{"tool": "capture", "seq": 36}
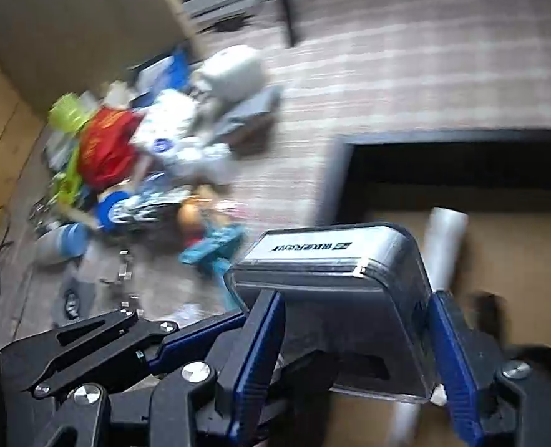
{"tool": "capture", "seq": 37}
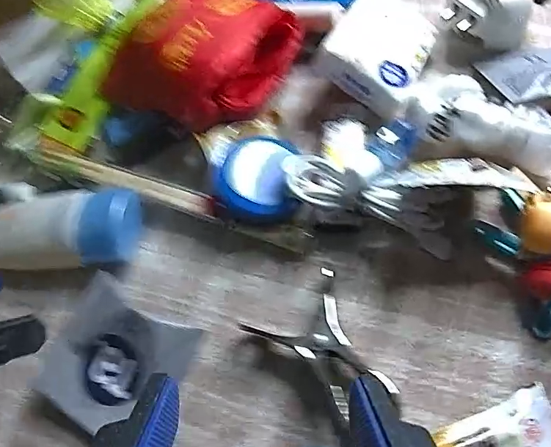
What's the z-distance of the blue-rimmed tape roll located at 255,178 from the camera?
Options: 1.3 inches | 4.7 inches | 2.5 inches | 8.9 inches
8.9 inches
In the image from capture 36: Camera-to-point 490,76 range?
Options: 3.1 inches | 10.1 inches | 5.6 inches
10.1 inches
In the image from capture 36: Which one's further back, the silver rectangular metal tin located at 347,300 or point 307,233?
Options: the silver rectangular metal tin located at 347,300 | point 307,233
point 307,233
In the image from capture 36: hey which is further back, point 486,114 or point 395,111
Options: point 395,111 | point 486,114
point 395,111
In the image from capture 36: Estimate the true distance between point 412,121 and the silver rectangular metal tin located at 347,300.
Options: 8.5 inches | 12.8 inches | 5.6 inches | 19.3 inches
8.5 inches
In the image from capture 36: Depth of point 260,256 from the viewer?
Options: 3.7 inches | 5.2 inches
5.2 inches
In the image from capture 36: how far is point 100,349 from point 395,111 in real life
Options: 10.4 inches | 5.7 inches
10.4 inches
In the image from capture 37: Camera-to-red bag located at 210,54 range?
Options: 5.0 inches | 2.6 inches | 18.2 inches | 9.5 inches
9.5 inches
